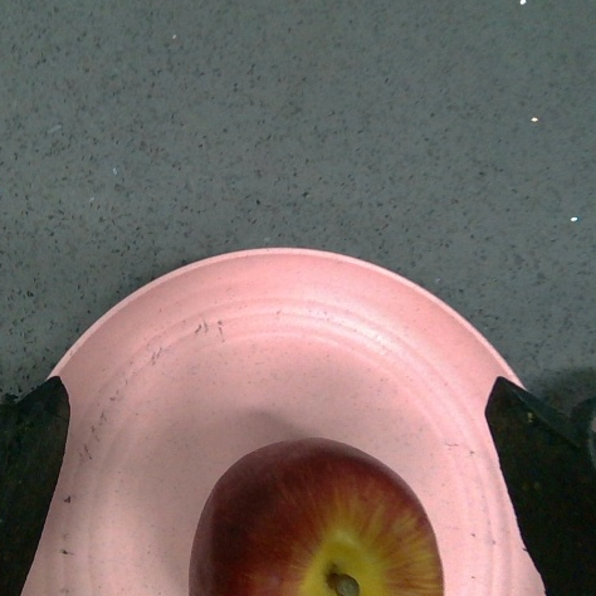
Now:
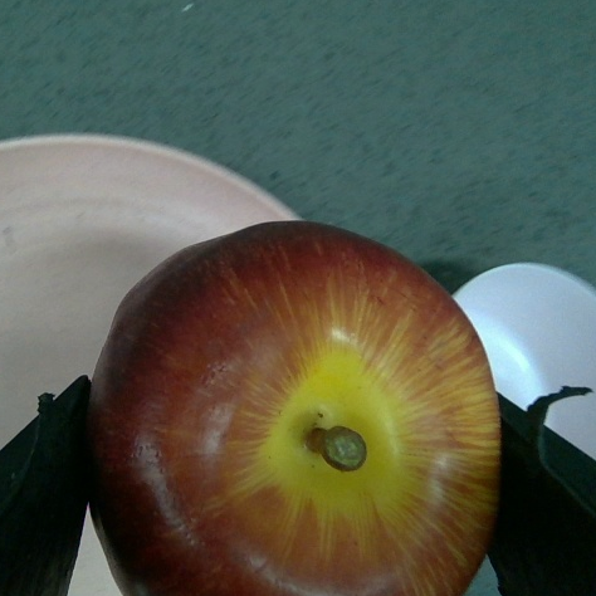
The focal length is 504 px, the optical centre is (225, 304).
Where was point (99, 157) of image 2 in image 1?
[302, 266]
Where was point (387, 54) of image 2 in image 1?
[529, 173]
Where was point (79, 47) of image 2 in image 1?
[270, 165]
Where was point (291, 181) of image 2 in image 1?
[446, 287]
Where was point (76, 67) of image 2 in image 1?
[267, 182]
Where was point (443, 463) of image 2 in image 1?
moved
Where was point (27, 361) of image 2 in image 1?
[229, 436]
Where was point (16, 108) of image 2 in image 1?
[221, 216]
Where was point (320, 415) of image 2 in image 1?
moved
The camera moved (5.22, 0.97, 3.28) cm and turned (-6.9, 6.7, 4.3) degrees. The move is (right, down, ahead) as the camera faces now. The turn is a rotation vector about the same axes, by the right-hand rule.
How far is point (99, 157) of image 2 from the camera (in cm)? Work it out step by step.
Same point in image 1: (302, 266)
Lens distortion: small
With the camera's turn undone = (302, 266) rotated by (6.9, -6.7, -4.3) degrees = (238, 201)
Shift in x = 238 - 99 = 139 px
Pixels from centre = 238 - 225 = 13 px
Depth = (focal length × move right - pixels from centre × move ahead) / shift = (504 × 5.22 - 13 × 3.28) / 139 = (2630.88 - 42.64) / 139 = 2588.24 / 139 = 18.6 cm
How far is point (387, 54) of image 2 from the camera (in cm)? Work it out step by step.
Same point in image 1: (529, 173)
Lens distortion: small
With the camera's turn undone = (529, 173) rotated by (6.9, -6.7, -4.3) degrees = (452, 96)
Shift in x = 452 - 387 = 65 px
Pixels from centre = 452 - 225 = 227 px
Depth = (focal length × move right - pixels from centre × move ahead) / shift = (504 × 5.22 - 227 × 3.28) / 65 = (2630.88 - 744.56) / 65 = 1886.32 / 65 = 29.0 cm
